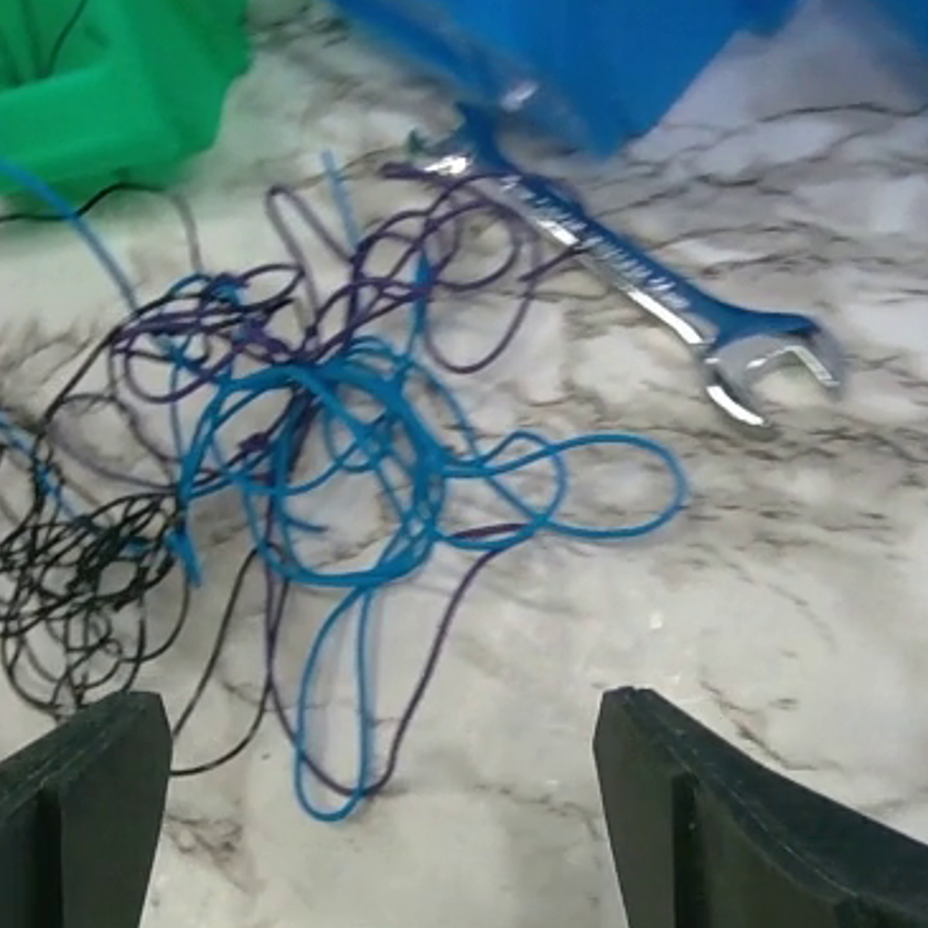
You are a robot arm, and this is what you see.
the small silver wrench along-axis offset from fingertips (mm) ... 112
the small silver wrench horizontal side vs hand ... right
